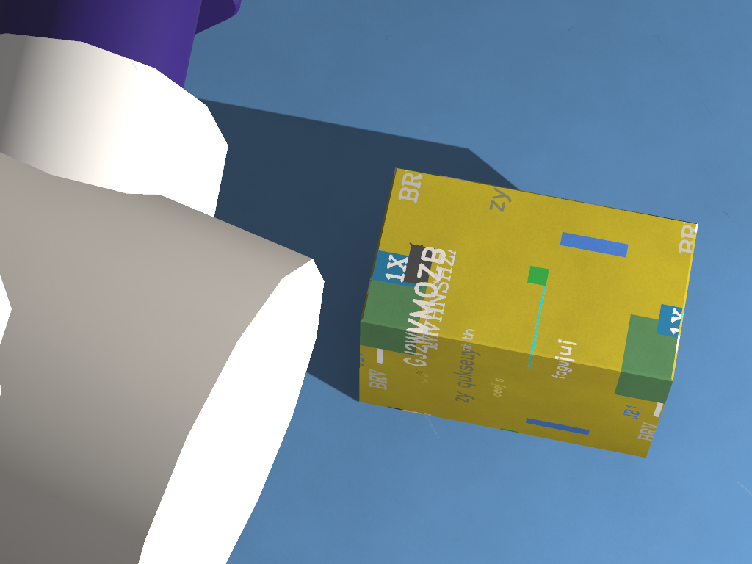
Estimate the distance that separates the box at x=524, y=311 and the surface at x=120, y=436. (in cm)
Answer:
Around 36.7 centimetres
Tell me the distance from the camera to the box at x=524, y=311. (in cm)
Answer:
Around 81.3 centimetres
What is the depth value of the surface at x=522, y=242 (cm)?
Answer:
Around 82.5 centimetres
